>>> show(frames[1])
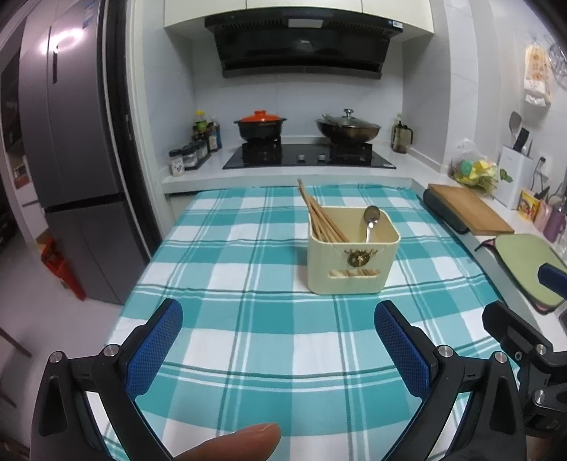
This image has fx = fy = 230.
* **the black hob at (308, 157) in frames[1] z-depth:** 39.4 inches
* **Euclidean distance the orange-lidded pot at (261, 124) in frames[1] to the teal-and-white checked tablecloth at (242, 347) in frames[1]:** 35.3 inches
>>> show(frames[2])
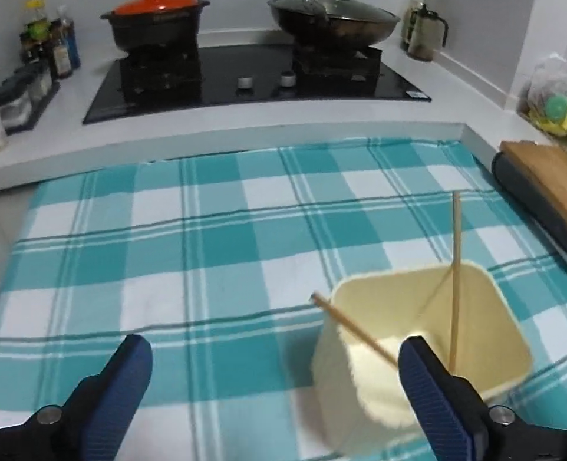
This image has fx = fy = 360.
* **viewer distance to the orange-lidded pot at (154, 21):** 24.7 inches
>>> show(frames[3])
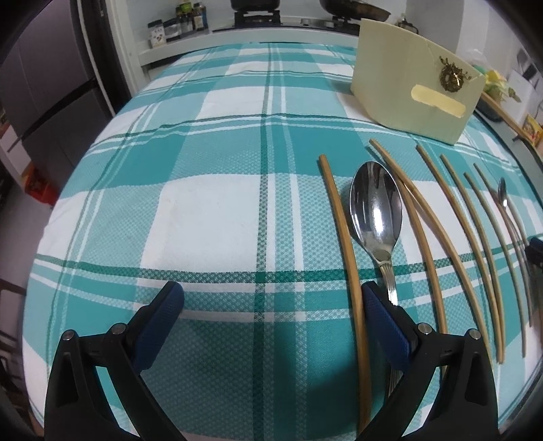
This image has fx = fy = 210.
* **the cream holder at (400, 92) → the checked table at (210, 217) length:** 8.8 inches
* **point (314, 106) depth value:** 8.4 inches
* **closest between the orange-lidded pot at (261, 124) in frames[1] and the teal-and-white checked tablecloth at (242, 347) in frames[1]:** the teal-and-white checked tablecloth
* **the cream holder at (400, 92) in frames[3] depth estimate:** 6.1 inches
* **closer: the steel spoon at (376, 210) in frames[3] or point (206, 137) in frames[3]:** the steel spoon at (376, 210) in frames[3]
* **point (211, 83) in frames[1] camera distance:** 43.3 inches
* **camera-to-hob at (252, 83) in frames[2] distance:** 27.3 inches
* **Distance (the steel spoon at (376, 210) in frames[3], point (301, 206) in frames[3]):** 2.0 inches
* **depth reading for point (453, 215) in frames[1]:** 22.0 inches
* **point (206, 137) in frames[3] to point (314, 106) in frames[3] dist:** 5.1 inches
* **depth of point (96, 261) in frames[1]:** 39.7 inches
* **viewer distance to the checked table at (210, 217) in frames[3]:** 5.3 inches
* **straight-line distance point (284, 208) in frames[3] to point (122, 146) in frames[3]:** 8.3 inches
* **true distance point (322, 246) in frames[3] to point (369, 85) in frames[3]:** 8.2 inches
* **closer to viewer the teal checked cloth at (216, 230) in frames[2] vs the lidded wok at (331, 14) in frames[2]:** the teal checked cloth
